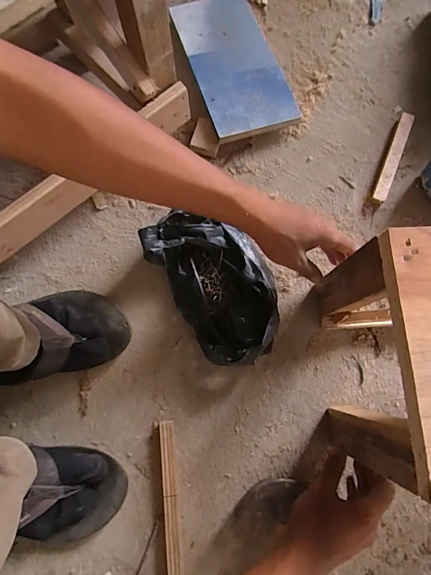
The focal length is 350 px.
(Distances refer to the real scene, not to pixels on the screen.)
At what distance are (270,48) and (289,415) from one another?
588mm

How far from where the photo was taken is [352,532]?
337mm

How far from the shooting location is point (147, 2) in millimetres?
370

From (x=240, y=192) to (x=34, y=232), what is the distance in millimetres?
295

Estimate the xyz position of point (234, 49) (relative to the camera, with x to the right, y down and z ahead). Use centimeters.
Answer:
(3.1, -38.8, 57.6)

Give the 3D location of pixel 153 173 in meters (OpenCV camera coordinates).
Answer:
(-0.052, -0.095, 0.294)

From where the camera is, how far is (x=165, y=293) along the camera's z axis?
51.9 centimetres

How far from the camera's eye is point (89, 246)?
0.531 m

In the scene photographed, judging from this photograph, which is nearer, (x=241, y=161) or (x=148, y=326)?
(x=148, y=326)

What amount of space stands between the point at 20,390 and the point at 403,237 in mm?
505

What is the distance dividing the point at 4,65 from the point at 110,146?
0.076 metres

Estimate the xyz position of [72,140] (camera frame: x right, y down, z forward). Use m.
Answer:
(-0.104, -0.106, 0.257)

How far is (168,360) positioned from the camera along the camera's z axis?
1.632 feet

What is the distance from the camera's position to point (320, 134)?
1.858 ft

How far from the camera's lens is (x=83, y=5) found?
40.8cm

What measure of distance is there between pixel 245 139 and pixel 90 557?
622 mm

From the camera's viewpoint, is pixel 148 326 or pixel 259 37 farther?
pixel 259 37

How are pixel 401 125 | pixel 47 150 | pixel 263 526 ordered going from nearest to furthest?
pixel 47 150 → pixel 263 526 → pixel 401 125

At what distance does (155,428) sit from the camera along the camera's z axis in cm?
47.7

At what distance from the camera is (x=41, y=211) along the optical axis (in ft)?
1.494

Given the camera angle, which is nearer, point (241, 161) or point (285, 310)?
point (285, 310)

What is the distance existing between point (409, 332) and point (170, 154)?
0.249 metres

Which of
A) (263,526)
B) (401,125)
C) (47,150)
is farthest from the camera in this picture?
(401,125)
